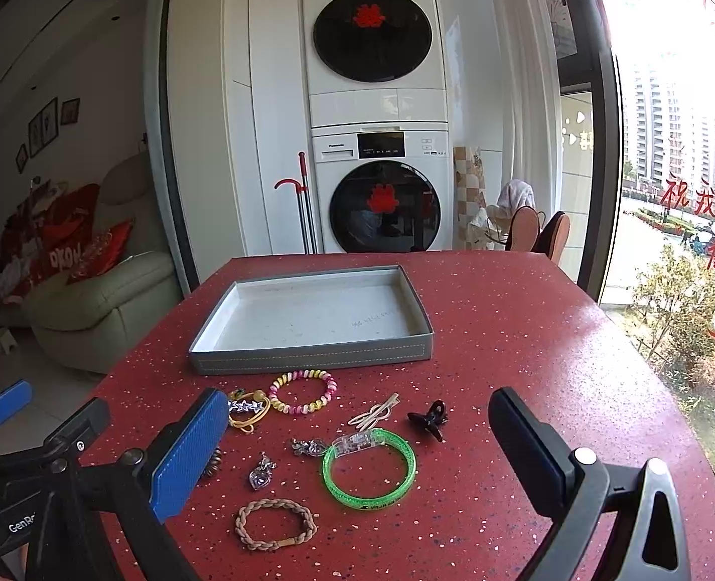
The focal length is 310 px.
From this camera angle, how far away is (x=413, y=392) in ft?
0.986

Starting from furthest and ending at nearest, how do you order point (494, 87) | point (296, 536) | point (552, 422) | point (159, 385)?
point (494, 87) → point (159, 385) → point (552, 422) → point (296, 536)

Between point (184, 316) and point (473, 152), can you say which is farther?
point (473, 152)

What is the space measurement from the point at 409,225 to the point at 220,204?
808 mm

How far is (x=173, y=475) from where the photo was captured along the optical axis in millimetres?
61

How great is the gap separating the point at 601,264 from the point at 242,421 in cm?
120.4

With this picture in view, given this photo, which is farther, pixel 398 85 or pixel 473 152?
pixel 473 152

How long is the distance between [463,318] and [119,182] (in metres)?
1.930

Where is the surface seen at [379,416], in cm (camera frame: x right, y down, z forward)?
(2.1, 12.0, 27.7)

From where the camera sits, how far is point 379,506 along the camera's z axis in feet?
0.609

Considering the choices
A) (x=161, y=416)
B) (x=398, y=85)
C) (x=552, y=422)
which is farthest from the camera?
(x=398, y=85)

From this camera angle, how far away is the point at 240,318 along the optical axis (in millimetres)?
452

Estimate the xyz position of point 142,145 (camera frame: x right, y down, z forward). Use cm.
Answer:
(-154.7, -107.1, 165.0)

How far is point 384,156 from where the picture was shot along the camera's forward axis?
122.4cm

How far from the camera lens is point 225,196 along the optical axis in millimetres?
1060

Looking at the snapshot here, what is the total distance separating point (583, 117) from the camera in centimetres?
86.3

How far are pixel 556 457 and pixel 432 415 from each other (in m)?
0.202

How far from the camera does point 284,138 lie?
1236 millimetres

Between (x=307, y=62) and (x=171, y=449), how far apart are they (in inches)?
56.39

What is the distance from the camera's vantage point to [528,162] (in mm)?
1039

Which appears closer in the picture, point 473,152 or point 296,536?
point 296,536

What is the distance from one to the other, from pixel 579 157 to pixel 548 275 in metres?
0.972

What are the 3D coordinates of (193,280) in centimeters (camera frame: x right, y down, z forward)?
(-72.2, -4.8, 122.9)
